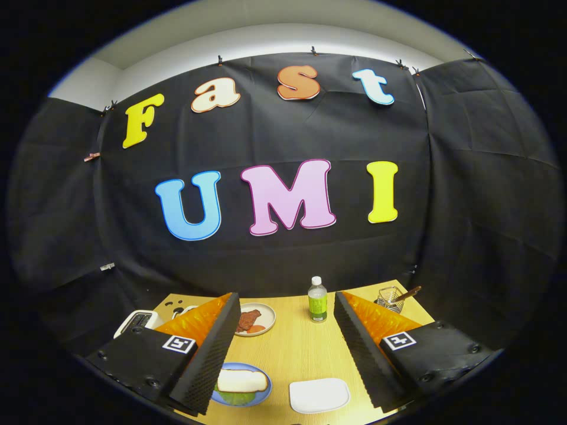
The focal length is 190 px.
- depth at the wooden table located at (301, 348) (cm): 43.8
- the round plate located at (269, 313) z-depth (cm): 64.0
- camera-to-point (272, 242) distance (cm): 78.5
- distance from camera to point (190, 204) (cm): 76.8
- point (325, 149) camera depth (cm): 73.1
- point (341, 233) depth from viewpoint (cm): 77.8
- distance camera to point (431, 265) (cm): 74.6
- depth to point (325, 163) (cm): 73.6
